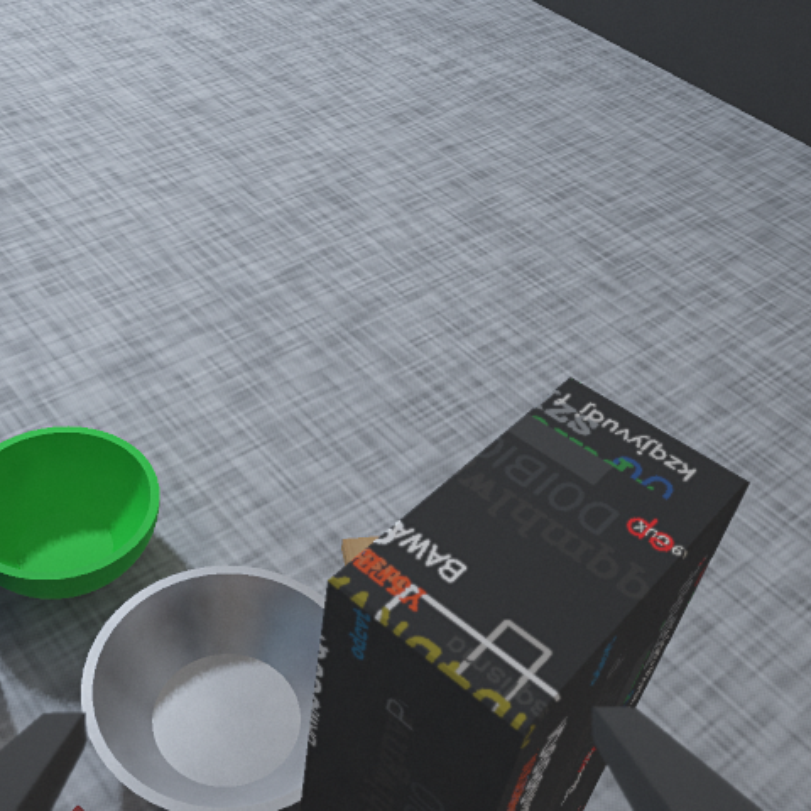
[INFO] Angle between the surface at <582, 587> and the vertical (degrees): 90 deg
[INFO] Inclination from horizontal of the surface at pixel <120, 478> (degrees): 64 deg
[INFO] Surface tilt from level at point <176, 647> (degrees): 48 deg
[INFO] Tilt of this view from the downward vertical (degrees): 47 deg
